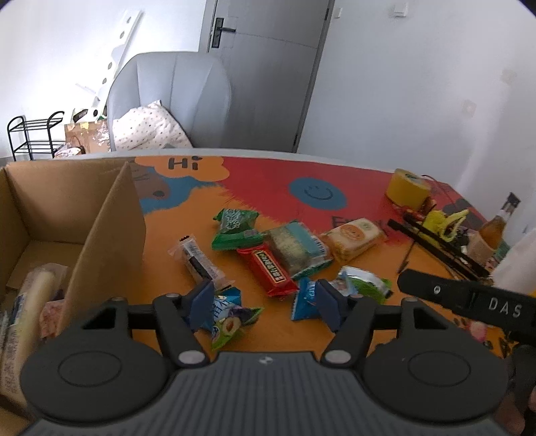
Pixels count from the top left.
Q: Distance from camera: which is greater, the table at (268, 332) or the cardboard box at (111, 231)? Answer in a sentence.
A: Of the table at (268, 332) and the cardboard box at (111, 231), the one sitting further away is the table.
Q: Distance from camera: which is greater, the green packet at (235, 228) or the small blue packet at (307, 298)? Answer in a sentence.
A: Of the green packet at (235, 228) and the small blue packet at (307, 298), the one sitting further away is the green packet.
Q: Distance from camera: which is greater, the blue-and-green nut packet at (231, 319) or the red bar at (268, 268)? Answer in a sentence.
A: Of the blue-and-green nut packet at (231, 319) and the red bar at (268, 268), the one sitting further away is the red bar.
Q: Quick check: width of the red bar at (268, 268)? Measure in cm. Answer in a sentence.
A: The breadth of the red bar at (268, 268) is about 2.6 cm.
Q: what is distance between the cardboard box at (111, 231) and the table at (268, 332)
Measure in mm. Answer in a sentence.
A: The distance of the cardboard box at (111, 231) from the table at (268, 332) is about 147 mm.
